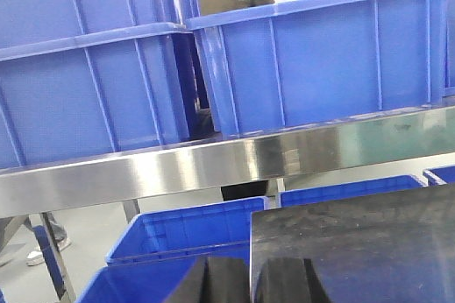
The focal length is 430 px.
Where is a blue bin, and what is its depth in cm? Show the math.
Pixel: (303, 61)
Edges: (204, 77), (445, 39)
Apparent size = sqrt((445 - 204)**2 + (77 - 39)**2) = 244 px
Physical size ~ 32.2 cm
Distance from the camera = focal length * physical size / apparent size = 430 * 32.2 / 244 = 56.7 cm
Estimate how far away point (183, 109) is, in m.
0.62
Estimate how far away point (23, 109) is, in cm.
59.9
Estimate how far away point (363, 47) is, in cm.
57.5
